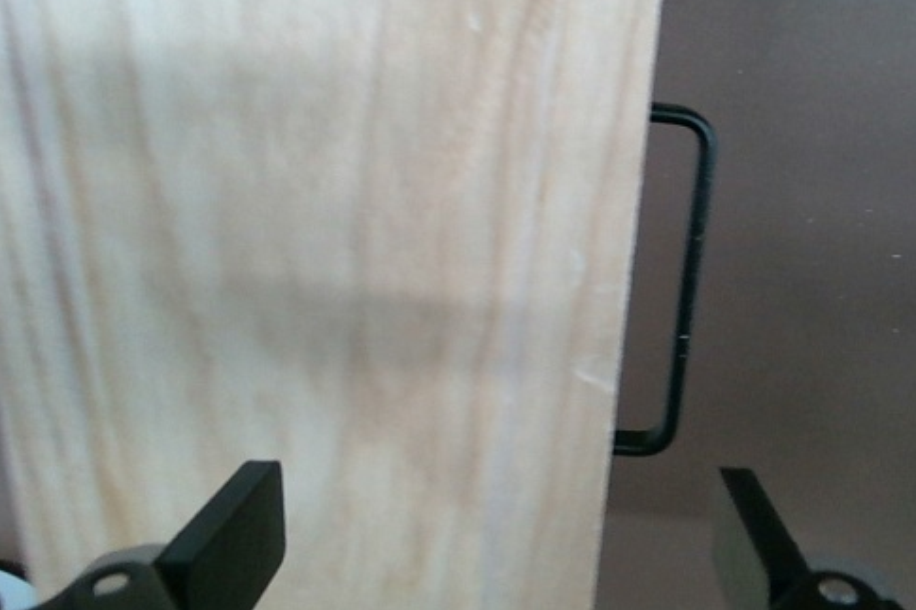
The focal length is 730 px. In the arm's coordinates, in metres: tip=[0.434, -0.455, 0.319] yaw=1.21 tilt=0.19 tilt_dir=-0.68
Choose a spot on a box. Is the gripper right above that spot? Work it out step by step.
Box: pixel (314, 225)
Spot straight below the gripper: (536, 316)
Error right in the image ≈ -0.082 m
Error up in the image ≈ 0.035 m
Image right, in the arm's axes = (cos(yaw), sin(yaw)) = (cos(1.21), sin(1.21)) = (0.353, 0.936)
Image up, in the arm's axes = (-sin(yaw), cos(yaw)) = (-0.936, 0.353)
Move = error right × image right + error up × image up = -0.082 × (0.353, 0.936) + 0.035 × (-0.936, 0.353) = (-0.062, -0.064) m
Goal = tip + move = (0.434, -0.455) + (-0.062, -0.064) = (0.372, -0.519) m
Distance to move = √((-0.062)² + (-0.064)²) = 0.089 m
Lined up (within 0.02 m)? 0.089 ≥ 0.02, so no
